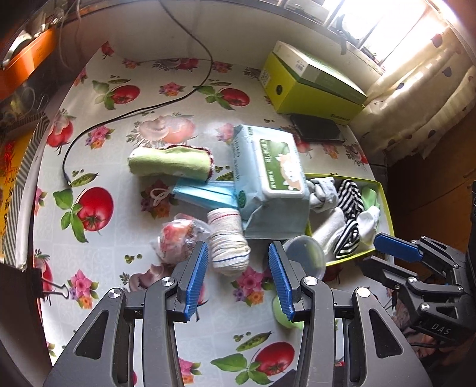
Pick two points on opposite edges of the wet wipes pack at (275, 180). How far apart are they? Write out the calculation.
True size ≈ 9.9 cm
Edge pixels: (234, 185), (304, 177)
Size in the image = √((304 − 234)² + (185 − 177)²) = 70 px
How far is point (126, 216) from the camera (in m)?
0.221
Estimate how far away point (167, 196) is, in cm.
24.8
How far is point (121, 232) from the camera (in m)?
0.211
